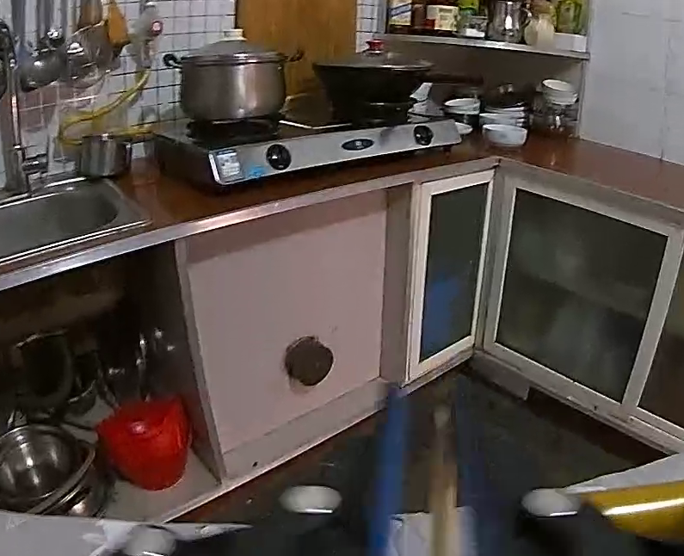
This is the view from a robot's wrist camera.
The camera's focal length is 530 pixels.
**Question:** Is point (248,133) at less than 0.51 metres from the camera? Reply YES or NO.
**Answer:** NO.

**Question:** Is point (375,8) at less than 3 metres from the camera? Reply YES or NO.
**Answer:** YES.

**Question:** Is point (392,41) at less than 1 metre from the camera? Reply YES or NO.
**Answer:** NO.

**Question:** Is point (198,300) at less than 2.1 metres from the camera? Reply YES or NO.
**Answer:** YES.

